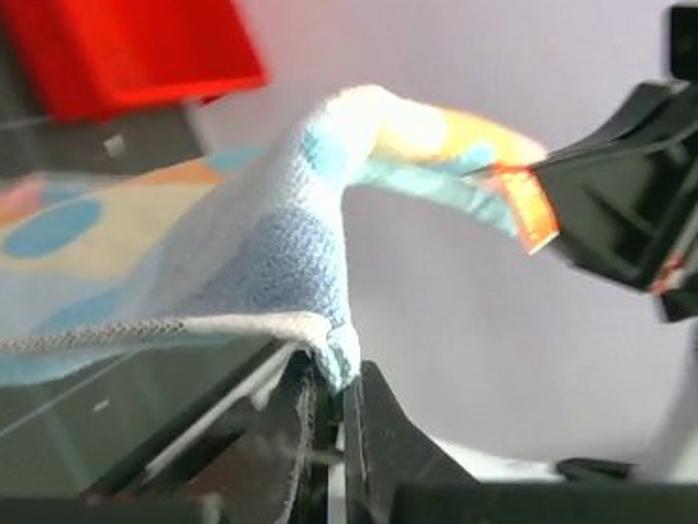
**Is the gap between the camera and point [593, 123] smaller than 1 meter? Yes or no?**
yes

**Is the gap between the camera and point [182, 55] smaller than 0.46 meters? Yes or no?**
no

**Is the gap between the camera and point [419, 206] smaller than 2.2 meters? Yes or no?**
yes

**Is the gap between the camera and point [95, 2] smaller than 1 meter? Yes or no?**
yes

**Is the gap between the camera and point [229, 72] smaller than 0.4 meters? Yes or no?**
no

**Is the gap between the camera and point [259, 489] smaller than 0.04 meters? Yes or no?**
no

